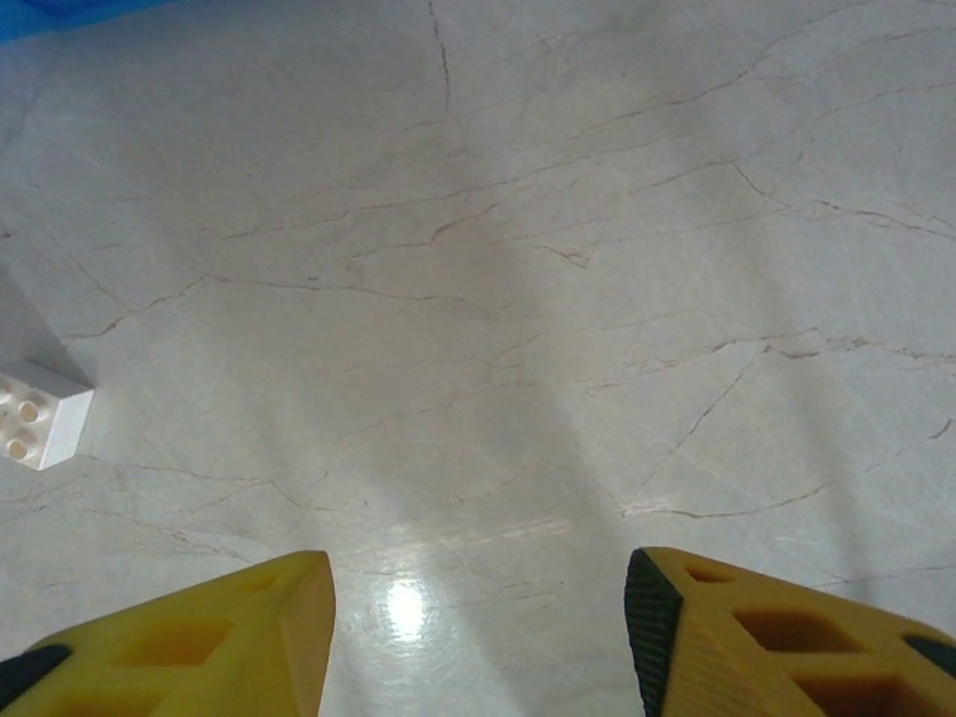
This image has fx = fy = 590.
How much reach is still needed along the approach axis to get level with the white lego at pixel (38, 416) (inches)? 4.6
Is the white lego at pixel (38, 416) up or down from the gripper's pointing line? down
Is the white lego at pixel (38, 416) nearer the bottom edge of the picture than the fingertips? no
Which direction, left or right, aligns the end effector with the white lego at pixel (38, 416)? left
